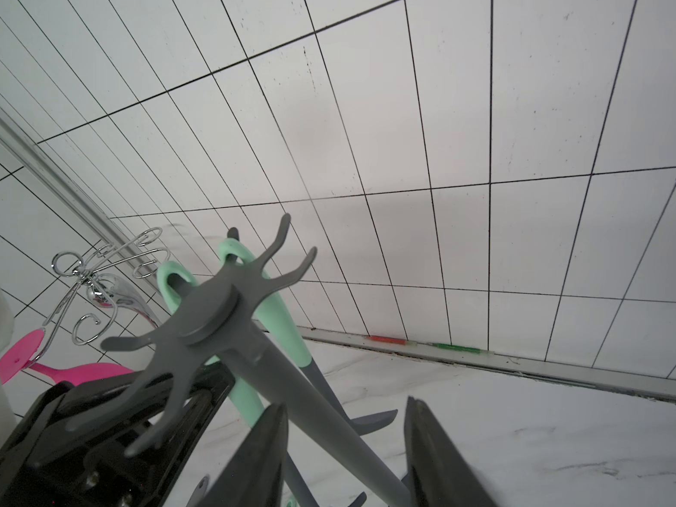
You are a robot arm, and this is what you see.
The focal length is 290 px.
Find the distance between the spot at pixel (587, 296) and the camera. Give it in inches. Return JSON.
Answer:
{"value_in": 13.4}
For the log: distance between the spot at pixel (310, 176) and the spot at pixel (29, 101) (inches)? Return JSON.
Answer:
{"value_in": 18.5}
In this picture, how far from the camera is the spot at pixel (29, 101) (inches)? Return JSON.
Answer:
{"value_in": 17.9}
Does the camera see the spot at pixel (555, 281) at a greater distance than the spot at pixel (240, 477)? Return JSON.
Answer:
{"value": true}
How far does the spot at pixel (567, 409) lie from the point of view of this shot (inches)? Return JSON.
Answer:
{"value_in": 15.0}
